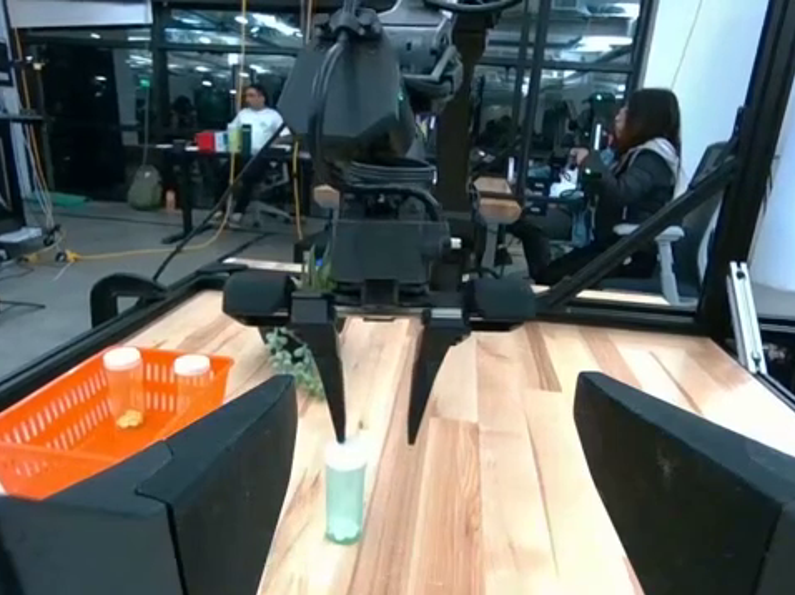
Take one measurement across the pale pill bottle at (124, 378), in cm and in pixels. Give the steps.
Physical size ≈ 5.4 cm
Edge pixels: (120, 347), (129, 411)
Size in the image = √((129 - 120)² + (411 - 347)²) = 65 px
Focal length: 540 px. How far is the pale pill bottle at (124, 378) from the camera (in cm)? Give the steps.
Distance from the camera = focal length × physical size / size in the image = 540 × 5.4 / 65 = 44.9 cm
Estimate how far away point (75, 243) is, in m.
3.662
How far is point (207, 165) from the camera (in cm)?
404.2
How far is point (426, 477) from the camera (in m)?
0.406
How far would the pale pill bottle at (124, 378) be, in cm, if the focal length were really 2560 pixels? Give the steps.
Distance from the camera = focal length × physical size / size in the image = 2560 × 5.4 / 65 = 212.7 cm
